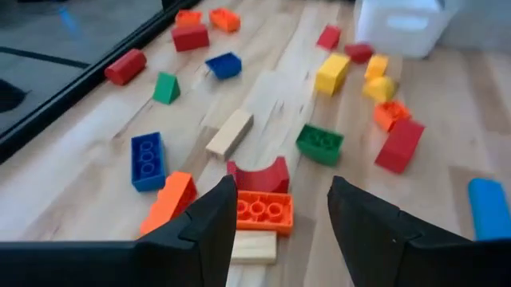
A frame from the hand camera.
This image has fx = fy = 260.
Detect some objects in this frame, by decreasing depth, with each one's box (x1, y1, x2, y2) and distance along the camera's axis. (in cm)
1. orange toy brick: [209, 8, 240, 33]; 49.1 cm
2. orange toy brick: [175, 10, 202, 26]; 49.1 cm
3. red rectangular block: [171, 24, 209, 52]; 44.4 cm
4. white plastic container: [355, 0, 454, 58]; 40.5 cm
5. blue toy brick: [205, 53, 242, 80]; 38.9 cm
6. red cylinder block: [105, 49, 147, 85]; 38.5 cm
7. yellow block: [365, 54, 389, 80]; 37.7 cm
8. yellow block: [315, 53, 350, 96]; 36.1 cm
9. green triangular block: [153, 72, 180, 104]; 36.0 cm
10. yellow block: [362, 77, 395, 102]; 35.7 cm
11. orange toy brick: [374, 100, 411, 132]; 31.8 cm
12. natural wooden block: [206, 109, 253, 160]; 30.6 cm
13. green curved brick: [296, 124, 343, 166]; 28.6 cm
14. blue toy brick: [131, 132, 166, 191]; 27.2 cm
15. red rectangular block: [375, 120, 425, 174]; 27.2 cm
16. red arch block: [227, 156, 289, 193]; 25.8 cm
17. orange toy brick: [236, 191, 293, 236]; 24.1 cm
18. orange toy brick: [141, 171, 197, 235]; 23.7 cm
19. blue toy brick: [468, 179, 511, 241]; 23.3 cm
20. natural wooden block: [231, 230, 277, 264]; 21.9 cm

